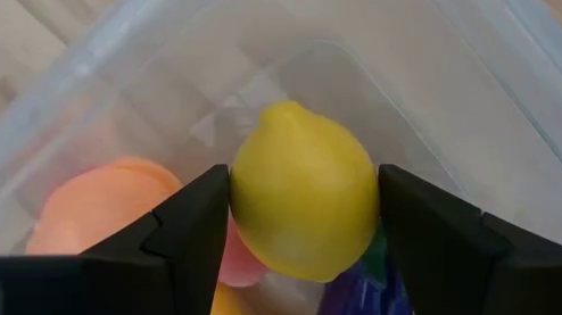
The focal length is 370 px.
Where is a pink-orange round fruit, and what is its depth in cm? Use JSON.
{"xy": [100, 207], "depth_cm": 10.8}
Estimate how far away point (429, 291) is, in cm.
8.0
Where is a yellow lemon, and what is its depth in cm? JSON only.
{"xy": [304, 188], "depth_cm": 9.1}
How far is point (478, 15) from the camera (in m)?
0.131
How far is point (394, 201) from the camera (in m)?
0.095
